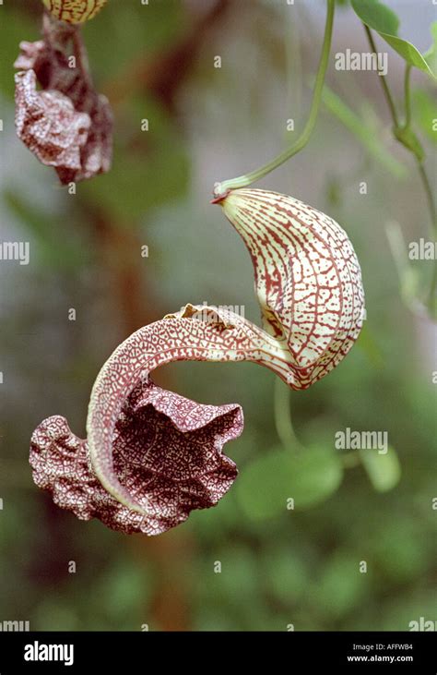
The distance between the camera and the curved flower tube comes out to 37 centimetres.
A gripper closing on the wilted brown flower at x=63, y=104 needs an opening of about 3 centimetres.
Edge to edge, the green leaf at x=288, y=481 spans 3 centimetres.
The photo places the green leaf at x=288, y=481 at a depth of 54 centimetres.
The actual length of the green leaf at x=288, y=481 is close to 5 centimetres.
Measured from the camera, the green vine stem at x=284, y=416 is 54 centimetres away.
